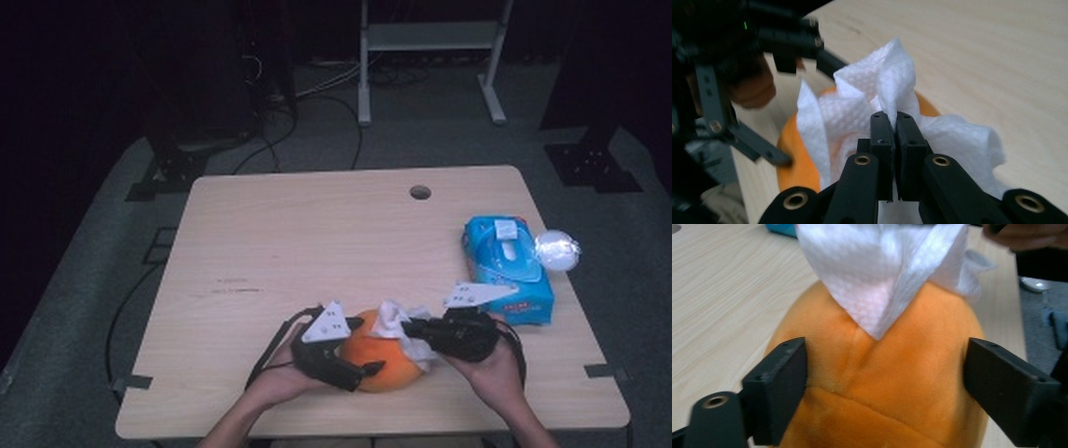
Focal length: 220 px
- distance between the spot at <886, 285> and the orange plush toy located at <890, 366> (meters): 0.043
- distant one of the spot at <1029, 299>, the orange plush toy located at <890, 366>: spot at <1029, 299>
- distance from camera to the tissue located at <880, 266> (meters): 0.104
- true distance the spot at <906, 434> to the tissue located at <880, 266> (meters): 0.075
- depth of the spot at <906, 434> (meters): 0.082
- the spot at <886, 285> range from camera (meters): 0.107
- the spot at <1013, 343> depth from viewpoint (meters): 0.210
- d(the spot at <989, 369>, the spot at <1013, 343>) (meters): 0.161
